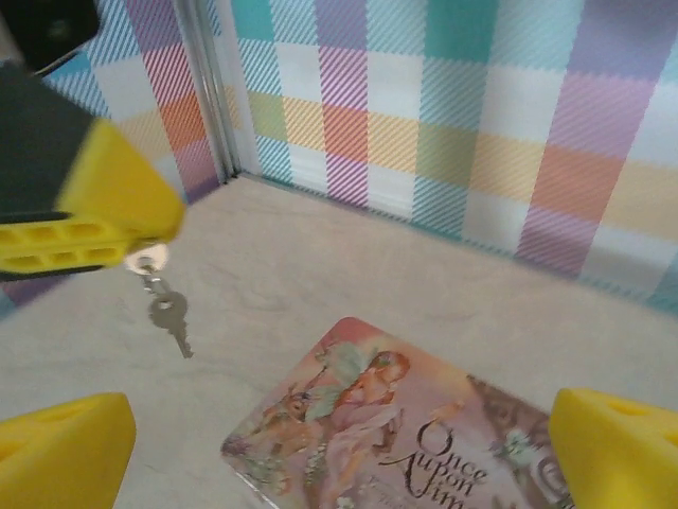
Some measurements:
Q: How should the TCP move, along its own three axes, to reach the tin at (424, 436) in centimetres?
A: Right by 6.8 cm / down by 19.6 cm / forward by 16.0 cm
